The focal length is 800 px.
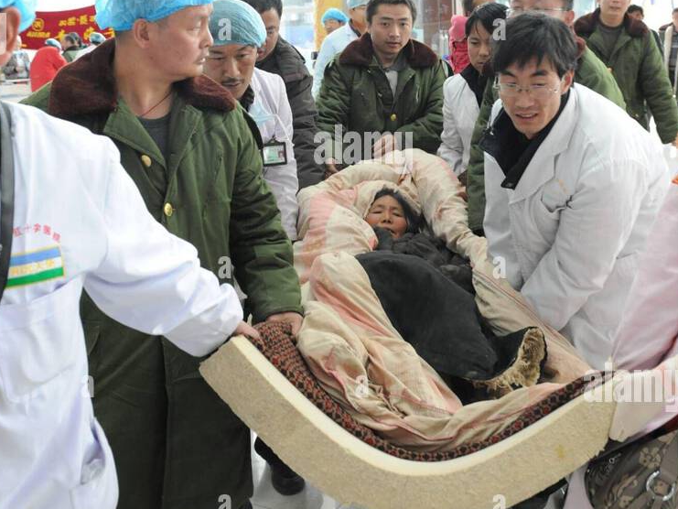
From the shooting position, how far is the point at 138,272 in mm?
1225

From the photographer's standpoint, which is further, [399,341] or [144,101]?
[399,341]

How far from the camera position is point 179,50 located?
5.77 feet

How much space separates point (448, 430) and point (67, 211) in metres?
1.30

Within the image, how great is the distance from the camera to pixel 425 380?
7.84 ft

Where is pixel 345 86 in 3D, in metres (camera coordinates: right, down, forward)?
(0.03, -0.88, 4.10)

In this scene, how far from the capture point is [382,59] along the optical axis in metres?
4.06

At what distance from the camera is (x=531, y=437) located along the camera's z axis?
181 cm

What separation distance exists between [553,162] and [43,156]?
1.65 metres

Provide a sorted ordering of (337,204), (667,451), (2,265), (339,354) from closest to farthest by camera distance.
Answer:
(2,265)
(667,451)
(339,354)
(337,204)

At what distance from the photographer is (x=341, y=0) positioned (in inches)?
383

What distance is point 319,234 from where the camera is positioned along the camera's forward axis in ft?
10.9

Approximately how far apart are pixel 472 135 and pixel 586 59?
58 centimetres

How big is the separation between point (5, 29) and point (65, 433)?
1.80 feet

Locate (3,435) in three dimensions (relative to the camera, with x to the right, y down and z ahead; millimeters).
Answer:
(-423, 226, 1037)

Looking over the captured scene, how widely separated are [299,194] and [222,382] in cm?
194

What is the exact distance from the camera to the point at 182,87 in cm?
185

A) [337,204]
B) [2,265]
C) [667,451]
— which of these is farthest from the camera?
[337,204]

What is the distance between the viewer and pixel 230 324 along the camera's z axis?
1.48 metres

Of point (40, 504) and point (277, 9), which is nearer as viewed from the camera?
point (40, 504)

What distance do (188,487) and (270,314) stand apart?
1.39ft

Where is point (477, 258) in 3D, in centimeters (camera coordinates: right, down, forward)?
(53, 1, 303)

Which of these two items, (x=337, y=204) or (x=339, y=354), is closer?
(x=339, y=354)
